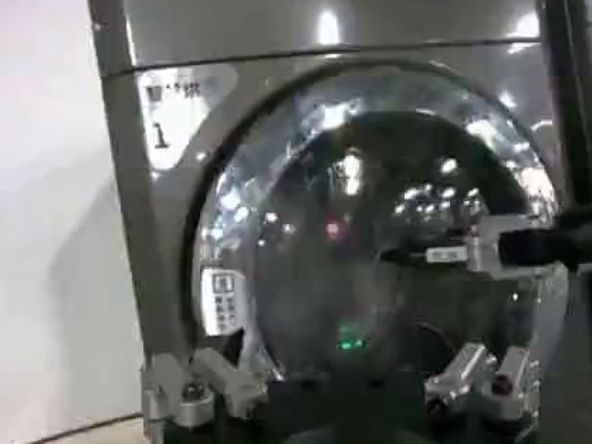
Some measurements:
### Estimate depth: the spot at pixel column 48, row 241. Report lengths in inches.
57.0 inches

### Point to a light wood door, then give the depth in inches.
Not in view

